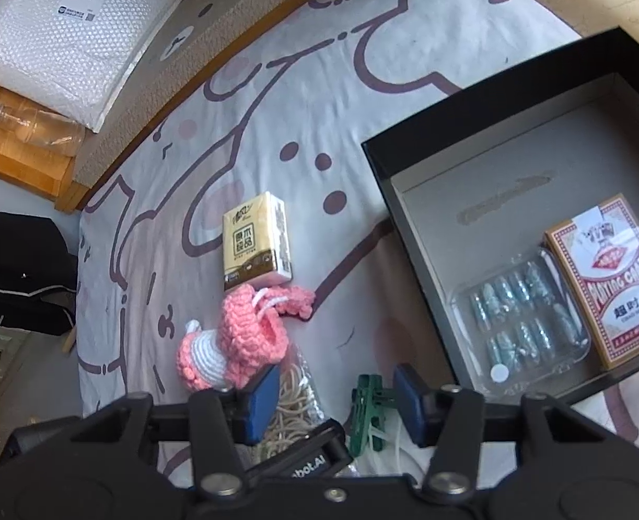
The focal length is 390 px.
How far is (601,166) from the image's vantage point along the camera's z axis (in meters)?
0.204

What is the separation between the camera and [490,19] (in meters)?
0.284

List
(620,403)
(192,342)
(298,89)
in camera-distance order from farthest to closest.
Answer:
(298,89), (192,342), (620,403)

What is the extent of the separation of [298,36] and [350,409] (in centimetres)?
40.7

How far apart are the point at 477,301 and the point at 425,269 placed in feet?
0.176

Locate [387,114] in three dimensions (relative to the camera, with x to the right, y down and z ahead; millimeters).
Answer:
(56, -122, 307)

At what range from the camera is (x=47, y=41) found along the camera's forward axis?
1.397ft

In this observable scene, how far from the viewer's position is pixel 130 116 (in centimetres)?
49.0

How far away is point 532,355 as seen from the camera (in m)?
0.196

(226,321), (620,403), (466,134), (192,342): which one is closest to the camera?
(620,403)

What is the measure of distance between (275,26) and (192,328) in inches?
15.44

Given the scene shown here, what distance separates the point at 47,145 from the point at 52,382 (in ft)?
2.410

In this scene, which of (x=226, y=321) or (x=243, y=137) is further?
(x=243, y=137)

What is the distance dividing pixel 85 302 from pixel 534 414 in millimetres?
605

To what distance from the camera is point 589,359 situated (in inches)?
7.05

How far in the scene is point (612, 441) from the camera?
5.4 centimetres

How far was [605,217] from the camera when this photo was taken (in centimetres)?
18.1

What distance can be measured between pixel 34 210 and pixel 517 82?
744 mm

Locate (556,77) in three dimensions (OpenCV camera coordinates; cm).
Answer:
(15.0, -12.0, 19.6)

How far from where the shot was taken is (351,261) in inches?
11.13

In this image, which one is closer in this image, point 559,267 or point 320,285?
point 559,267

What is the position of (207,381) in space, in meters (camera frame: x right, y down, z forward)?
(-0.086, 0.091, 0.278)

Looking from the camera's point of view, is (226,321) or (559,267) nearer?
(559,267)
